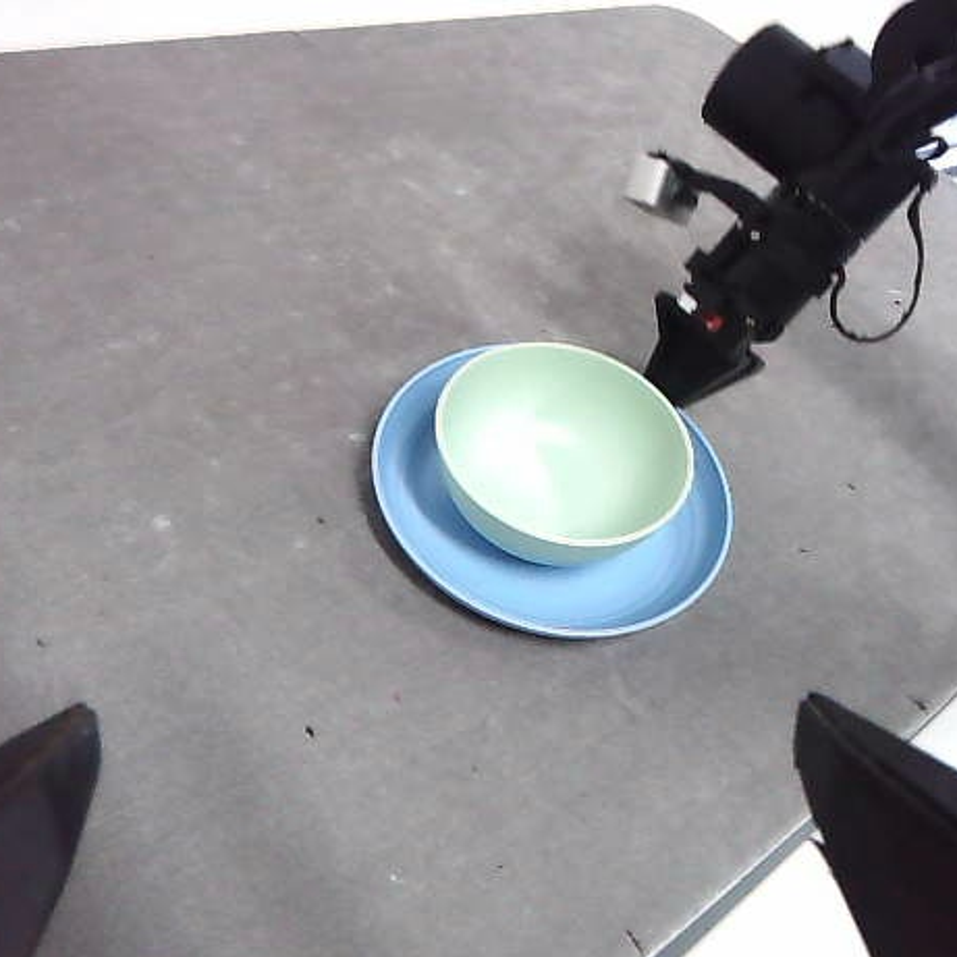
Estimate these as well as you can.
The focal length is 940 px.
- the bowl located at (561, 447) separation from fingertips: 435 mm.
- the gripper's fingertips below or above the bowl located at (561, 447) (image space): Below.
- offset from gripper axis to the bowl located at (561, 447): Right 63 mm, down 93 mm.
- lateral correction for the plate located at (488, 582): Right.
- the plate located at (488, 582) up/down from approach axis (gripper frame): Down 137 mm.
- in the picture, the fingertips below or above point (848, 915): Above.
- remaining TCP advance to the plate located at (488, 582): 330 mm.
